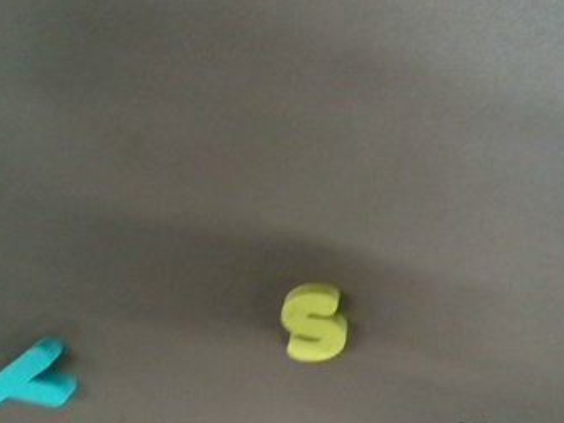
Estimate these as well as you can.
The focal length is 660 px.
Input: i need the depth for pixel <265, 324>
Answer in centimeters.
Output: 22.6
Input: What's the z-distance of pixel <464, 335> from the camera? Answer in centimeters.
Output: 21.8
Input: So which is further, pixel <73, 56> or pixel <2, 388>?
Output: pixel <2, 388>
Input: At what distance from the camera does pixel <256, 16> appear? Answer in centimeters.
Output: 19.3
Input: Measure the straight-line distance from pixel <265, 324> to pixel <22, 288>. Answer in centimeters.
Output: 8.5
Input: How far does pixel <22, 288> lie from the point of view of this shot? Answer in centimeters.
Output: 23.2
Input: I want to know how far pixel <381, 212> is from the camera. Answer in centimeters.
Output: 20.8
